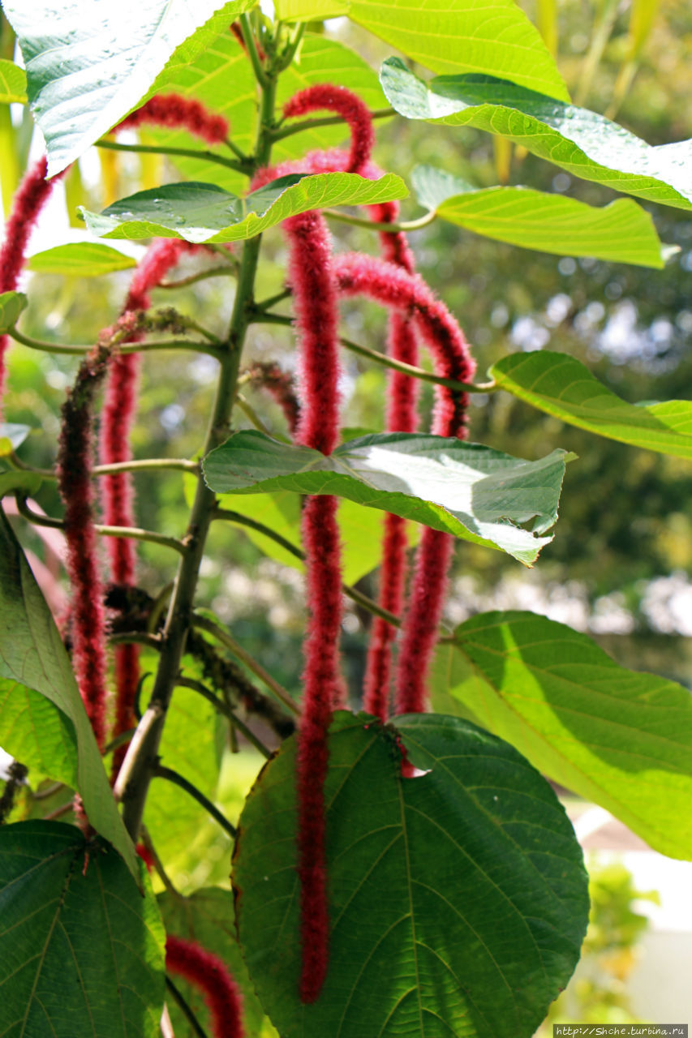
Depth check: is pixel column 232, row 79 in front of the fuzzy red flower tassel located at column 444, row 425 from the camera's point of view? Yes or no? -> No.
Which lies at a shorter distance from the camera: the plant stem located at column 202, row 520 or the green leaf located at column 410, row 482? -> The green leaf.
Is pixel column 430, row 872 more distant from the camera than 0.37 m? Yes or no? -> Yes.
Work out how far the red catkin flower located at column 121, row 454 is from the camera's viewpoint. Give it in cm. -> About 80.1 cm.
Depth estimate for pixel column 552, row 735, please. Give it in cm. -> About 77.8 cm.
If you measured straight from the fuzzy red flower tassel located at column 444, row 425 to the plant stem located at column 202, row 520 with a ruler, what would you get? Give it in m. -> About 0.149 m.
